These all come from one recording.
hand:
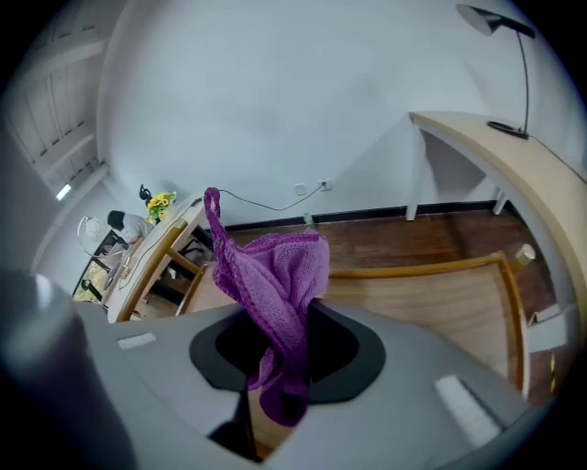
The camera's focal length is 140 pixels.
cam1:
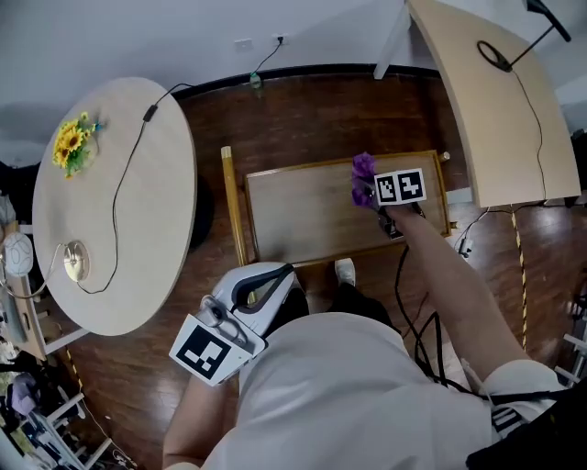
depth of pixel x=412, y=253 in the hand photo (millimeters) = 701
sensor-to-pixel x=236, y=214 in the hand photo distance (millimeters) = 1476
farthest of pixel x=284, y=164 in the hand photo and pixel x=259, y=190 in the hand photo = pixel x=259, y=190 in the hand photo
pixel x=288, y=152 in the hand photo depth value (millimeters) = 799
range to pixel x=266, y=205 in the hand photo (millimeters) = 1226
